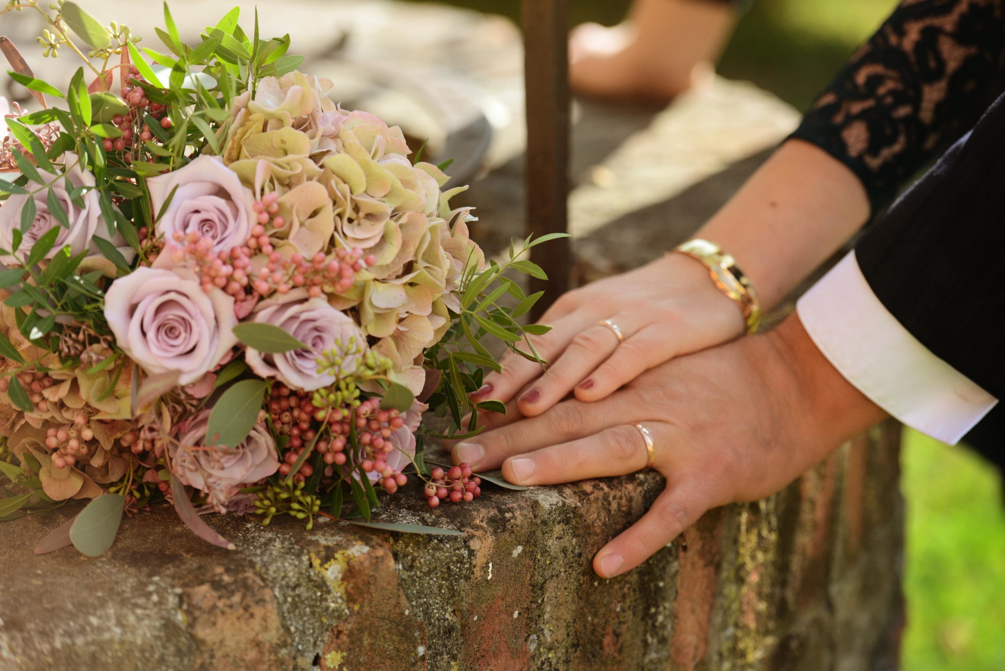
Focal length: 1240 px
the green leaf @ (x=408, y=528) end-to-end length:
1.9 inches
the lavender rose @ (x=170, y=321) est. width:
1.9 inches
real distance the white shirt cuff @ (x=888, y=358) to the gold bracelet @ (x=727, y=277):
4.0 inches
less depth (the green leaf @ (x=408, y=528) vs the gold bracelet @ (x=727, y=277)):
The green leaf
lens-to-white shirt cuff @ (x=888, y=358) distance:
23.8 inches
